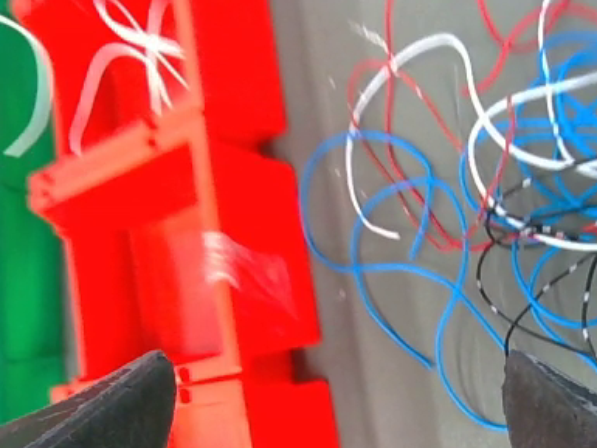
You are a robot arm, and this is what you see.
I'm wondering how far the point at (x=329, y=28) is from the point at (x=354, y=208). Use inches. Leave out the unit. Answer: 4.0
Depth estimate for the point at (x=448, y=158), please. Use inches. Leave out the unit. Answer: 11.5
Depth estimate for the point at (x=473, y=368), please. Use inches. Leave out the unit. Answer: 10.8
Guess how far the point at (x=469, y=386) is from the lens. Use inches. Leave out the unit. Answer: 10.8
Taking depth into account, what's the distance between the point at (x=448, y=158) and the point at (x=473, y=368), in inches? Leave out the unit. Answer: 4.0
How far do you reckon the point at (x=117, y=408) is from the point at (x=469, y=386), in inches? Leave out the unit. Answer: 8.0
